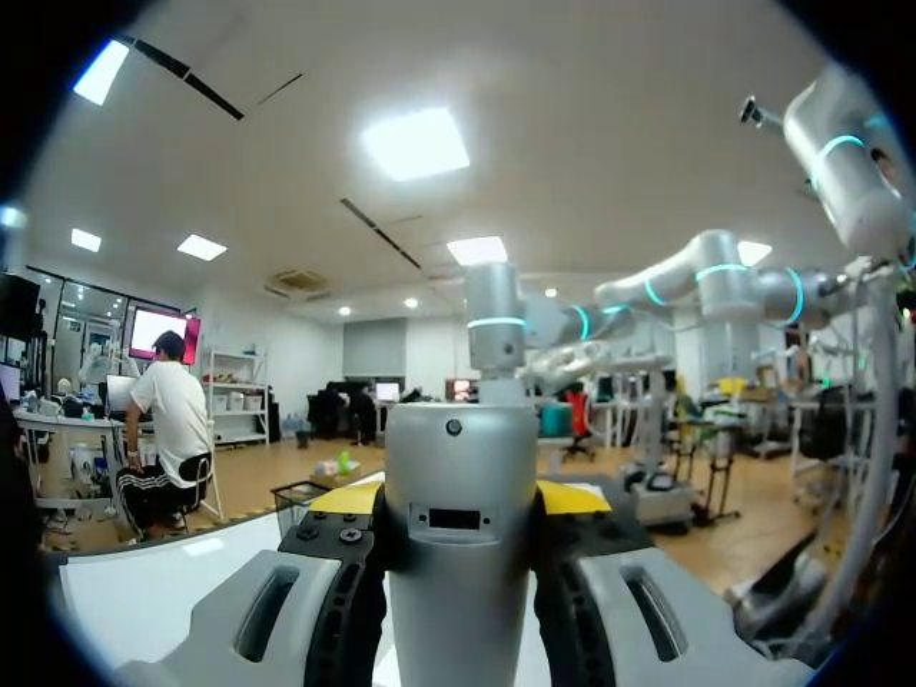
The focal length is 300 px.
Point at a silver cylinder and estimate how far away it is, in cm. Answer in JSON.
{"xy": [491, 285], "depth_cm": 49.6}
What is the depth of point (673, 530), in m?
1.467
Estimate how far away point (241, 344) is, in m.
4.012
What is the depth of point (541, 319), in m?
0.542
